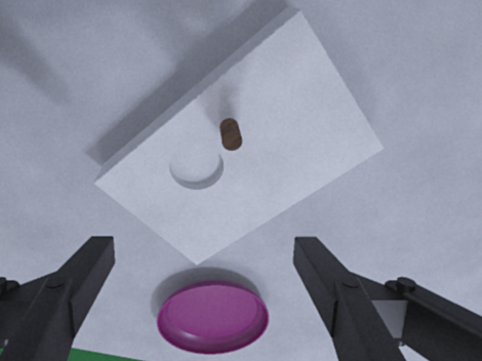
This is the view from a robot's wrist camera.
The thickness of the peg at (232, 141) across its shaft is 0.4 inches.
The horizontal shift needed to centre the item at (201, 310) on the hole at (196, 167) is 5.9 inches.
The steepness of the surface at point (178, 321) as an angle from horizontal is 1 degree.
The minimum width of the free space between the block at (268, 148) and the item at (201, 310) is 1.2 inches.
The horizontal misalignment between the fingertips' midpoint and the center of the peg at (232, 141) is 1.0 inches.
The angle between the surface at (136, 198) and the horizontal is 0 degrees.
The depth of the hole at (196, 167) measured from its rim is 0.2 inches.
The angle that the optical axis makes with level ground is 56 degrees.
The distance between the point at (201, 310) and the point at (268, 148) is 6.4 inches.
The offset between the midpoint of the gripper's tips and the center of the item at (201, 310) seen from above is 5.9 inches.
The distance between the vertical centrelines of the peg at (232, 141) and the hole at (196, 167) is 1.1 inches.
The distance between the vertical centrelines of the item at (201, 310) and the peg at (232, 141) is 6.8 inches.
